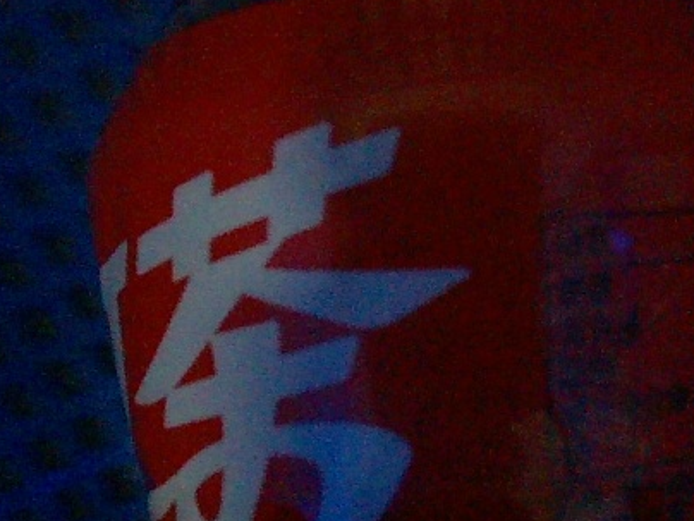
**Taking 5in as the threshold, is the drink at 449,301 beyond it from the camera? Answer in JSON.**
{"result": false}

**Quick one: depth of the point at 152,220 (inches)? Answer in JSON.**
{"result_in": 2.5}

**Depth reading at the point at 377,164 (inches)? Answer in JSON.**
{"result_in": 2.2}

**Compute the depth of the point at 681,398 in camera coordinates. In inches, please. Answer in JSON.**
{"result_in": 2.4}

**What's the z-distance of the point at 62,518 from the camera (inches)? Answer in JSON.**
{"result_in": 6.6}

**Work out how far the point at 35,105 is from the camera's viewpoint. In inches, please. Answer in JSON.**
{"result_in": 6.1}

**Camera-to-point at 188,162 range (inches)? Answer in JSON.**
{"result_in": 2.4}

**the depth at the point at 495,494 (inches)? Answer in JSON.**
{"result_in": 2.2}

